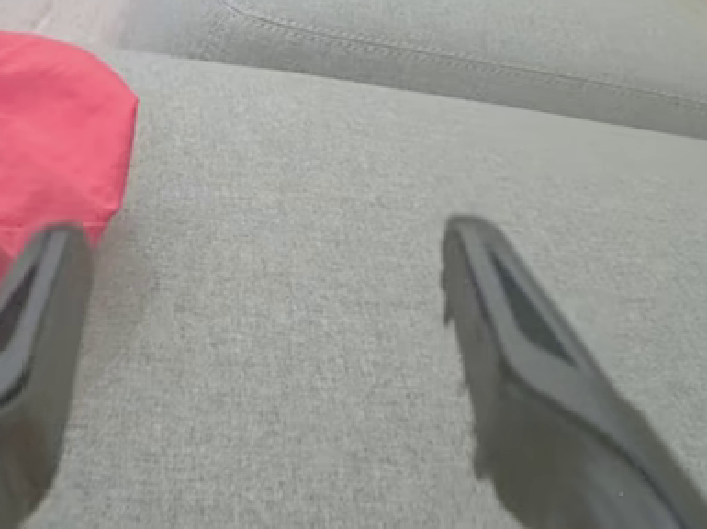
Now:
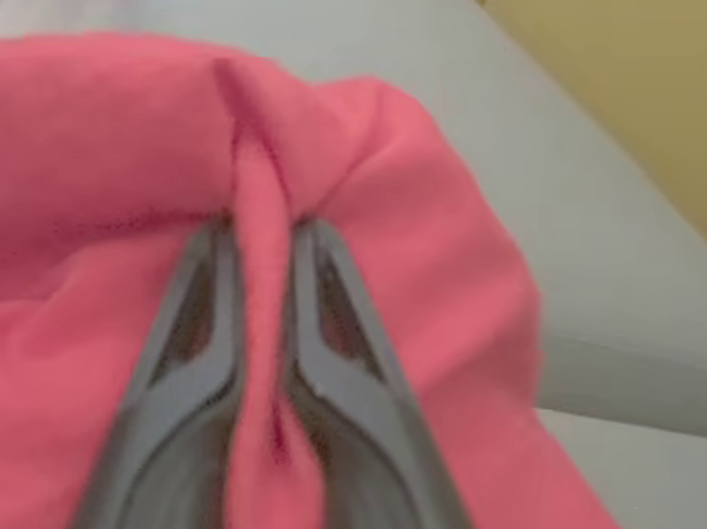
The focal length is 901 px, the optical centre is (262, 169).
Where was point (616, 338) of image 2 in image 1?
[611, 74]
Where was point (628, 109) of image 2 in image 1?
out of view
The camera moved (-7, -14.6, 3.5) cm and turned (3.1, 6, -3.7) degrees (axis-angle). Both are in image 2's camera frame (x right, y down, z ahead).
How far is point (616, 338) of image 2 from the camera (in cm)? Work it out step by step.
Match in image 1: (611, 74)
Lens distortion: small
Corrected for the turn = (611, 74) rotated by (-3.1, -6, 3.7) degrees = (509, 144)
Shift in y = 144 - 338 = -194 px
Pixels from centre = 144 - 169 = -25 px
Depth = (focal length · move down - pixels from centre · move ahead) / shift = (901 · (-14.6) - (-25) · 3.5) / (-194) = (-13154.6 - (-87.5)) / (-194) = -13067.1 / (-194) = 67.4 cm
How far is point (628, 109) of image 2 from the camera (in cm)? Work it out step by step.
Match in image 1: out of view, so can't triangulate
Estimated depth ≈ 114.9 cm
